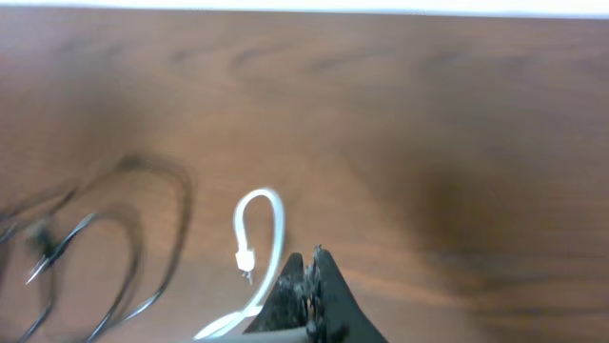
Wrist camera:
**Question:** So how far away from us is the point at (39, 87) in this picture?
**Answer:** 44 centimetres

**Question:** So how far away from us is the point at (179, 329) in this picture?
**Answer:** 28 centimetres

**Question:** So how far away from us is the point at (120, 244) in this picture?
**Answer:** 33 centimetres

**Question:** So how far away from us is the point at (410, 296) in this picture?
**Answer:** 27 centimetres

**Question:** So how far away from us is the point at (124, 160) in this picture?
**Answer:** 37 centimetres

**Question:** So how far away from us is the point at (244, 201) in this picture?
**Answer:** 32 centimetres

